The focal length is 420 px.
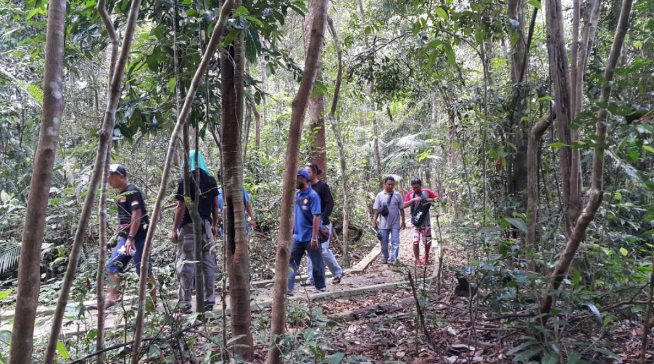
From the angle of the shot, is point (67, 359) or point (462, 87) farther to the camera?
point (462, 87)

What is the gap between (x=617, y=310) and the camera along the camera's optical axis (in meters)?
2.94

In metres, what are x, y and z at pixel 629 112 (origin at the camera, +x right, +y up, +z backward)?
(1.56, 0.36, -2.17)

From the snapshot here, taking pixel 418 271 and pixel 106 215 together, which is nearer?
pixel 106 215

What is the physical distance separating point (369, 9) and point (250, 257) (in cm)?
582

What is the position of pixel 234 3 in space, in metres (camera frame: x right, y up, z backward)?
(-0.56, 1.08, -2.53)

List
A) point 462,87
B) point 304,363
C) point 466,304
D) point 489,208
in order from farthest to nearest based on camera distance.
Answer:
1. point 462,87
2. point 489,208
3. point 466,304
4. point 304,363

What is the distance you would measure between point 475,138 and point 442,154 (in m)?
11.9

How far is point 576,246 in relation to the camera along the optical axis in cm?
259

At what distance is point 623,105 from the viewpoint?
2182mm

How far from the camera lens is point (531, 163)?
342 centimetres

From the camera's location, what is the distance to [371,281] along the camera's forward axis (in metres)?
7.32

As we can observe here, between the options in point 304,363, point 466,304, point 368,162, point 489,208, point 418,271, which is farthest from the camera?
point 368,162

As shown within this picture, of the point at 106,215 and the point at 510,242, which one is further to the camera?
the point at 510,242

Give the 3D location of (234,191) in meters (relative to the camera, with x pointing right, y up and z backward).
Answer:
(-0.66, -0.07, -3.01)

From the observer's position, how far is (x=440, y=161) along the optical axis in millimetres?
20922

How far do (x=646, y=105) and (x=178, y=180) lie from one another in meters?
4.12

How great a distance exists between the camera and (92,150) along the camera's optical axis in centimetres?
344

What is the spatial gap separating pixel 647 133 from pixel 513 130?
3.21m

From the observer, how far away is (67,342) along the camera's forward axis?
3.53m

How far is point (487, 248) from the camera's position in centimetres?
344

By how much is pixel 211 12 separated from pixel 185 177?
4.59ft

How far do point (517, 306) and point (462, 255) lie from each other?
4.76m
